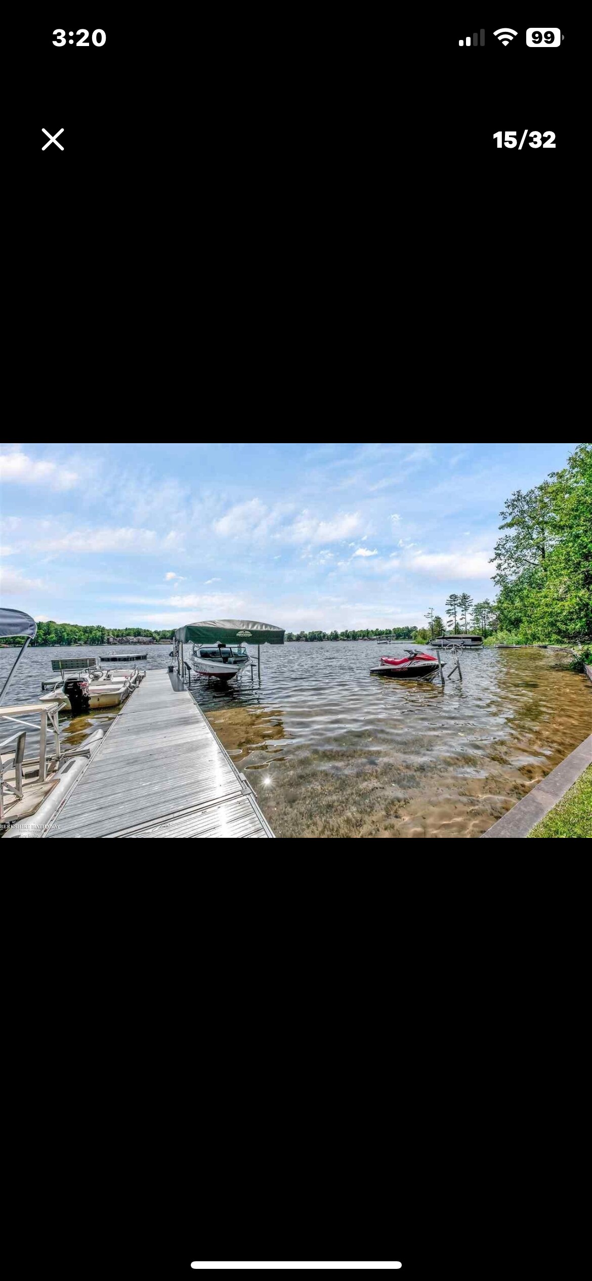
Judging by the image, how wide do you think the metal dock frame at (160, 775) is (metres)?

about 1.22 m

